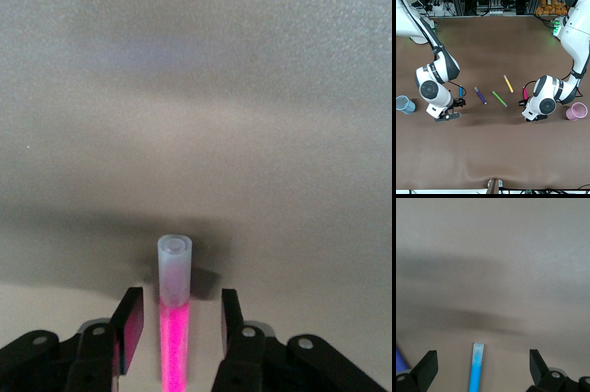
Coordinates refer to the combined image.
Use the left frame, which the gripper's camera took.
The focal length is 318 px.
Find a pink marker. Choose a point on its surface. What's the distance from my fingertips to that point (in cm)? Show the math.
Where the fingertips would meet: pixel (180, 319), depth ~ 16.4 cm
Pink marker: pixel (173, 326), depth ~ 16.1 cm
Ahead = object depth - fingertip depth = 16.1 - 16.4 = -0.3 cm
Right of the fingertips ~ -0.4 cm
Down from the fingertips ~ 0.3 cm
Straight-line distance = sqrt(ahead**2 + right**2 + down**2) = sqrt((-0.3)**2 + (-0.4)**2 + 0.3**2) = 0.6 cm
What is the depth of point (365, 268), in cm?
15.5
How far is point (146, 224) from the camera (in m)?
0.141
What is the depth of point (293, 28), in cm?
9.9
